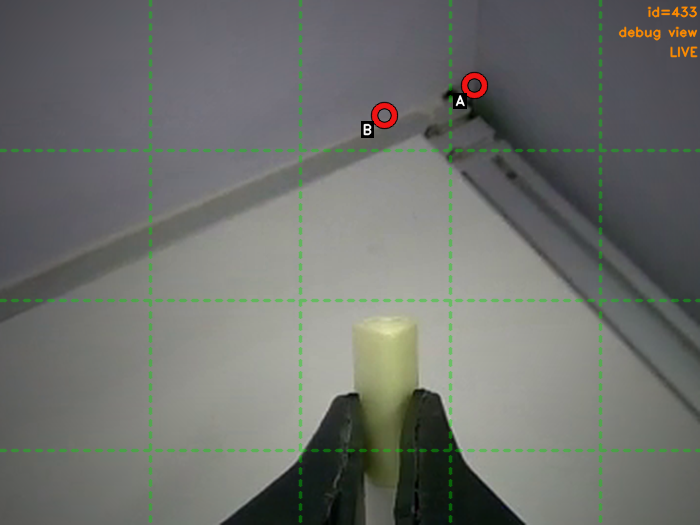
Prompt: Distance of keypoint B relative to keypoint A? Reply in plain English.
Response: It's about 3.0 inches.

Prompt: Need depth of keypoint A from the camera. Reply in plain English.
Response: I'd estimate 23.4 inches.

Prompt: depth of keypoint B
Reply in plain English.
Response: 22.6 inches from the camera.

